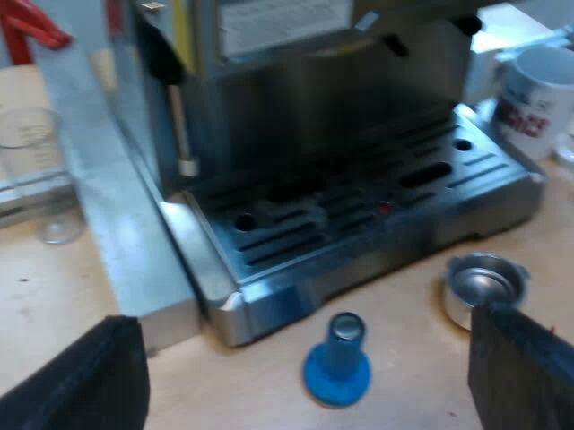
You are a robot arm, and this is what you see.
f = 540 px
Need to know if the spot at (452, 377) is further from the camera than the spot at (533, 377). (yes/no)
Yes.
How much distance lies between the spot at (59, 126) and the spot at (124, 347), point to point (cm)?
36.7
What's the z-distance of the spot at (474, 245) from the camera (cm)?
50.0
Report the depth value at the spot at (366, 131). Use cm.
51.8
